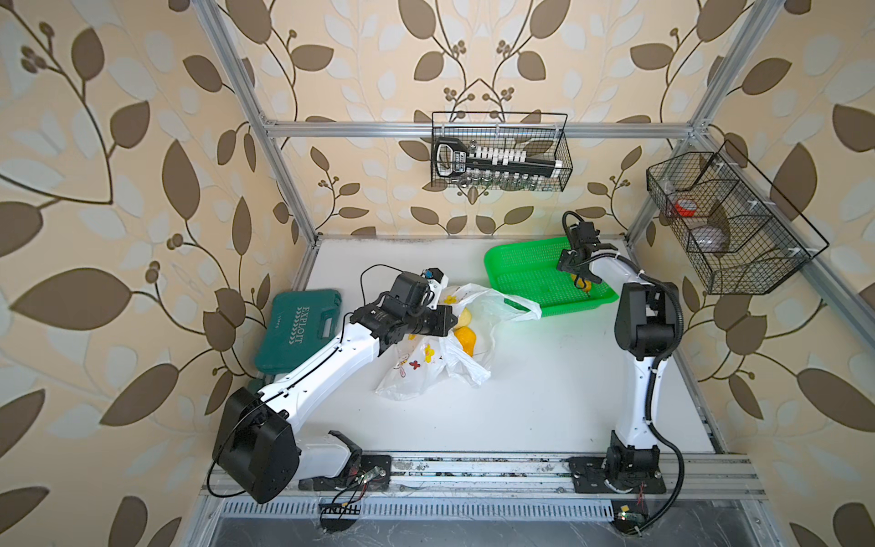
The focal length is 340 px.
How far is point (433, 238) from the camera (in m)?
1.246
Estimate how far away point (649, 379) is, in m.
0.618
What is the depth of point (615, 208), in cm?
117.9
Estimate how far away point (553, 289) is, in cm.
108.8
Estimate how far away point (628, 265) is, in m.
0.698
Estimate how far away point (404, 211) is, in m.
1.189
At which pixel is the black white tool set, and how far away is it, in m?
(454, 157), 0.855 m
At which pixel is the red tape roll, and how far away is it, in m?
(686, 208), 0.828 m
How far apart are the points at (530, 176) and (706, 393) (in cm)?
76.5
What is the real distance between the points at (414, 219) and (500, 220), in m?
0.312
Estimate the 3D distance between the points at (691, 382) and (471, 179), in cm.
83.7
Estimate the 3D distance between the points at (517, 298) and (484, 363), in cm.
21.0
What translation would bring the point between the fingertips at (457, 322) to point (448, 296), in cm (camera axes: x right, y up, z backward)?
-2.2, 5.8, -7.5
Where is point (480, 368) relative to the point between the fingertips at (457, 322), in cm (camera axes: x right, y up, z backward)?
4.6, -8.5, 9.0
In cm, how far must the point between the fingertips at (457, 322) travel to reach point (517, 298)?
16.7
